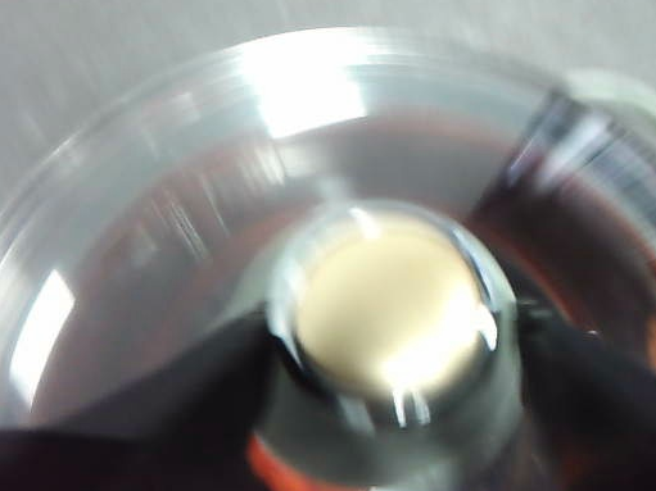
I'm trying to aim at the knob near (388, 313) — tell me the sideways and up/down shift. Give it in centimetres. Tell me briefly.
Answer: 0.2 cm to the left and 0.5 cm up.
